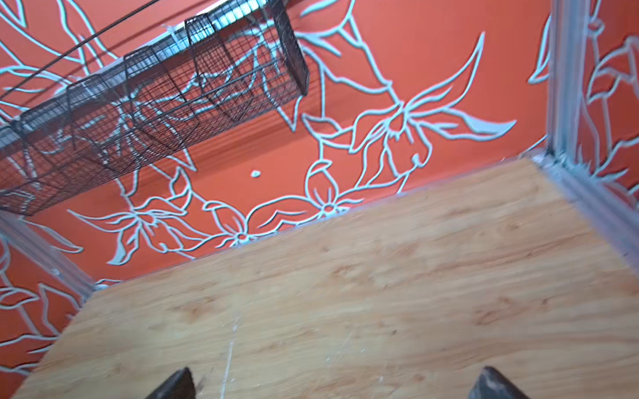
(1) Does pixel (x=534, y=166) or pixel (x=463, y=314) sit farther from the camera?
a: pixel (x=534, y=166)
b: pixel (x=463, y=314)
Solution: a
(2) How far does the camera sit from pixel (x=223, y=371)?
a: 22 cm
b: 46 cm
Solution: b
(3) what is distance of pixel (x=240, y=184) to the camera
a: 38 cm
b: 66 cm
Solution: b
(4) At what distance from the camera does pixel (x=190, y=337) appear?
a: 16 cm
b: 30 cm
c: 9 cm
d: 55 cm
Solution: d
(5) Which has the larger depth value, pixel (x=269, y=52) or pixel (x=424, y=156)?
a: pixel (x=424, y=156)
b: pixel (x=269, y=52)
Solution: a
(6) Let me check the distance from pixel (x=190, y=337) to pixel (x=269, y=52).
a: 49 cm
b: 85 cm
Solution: a
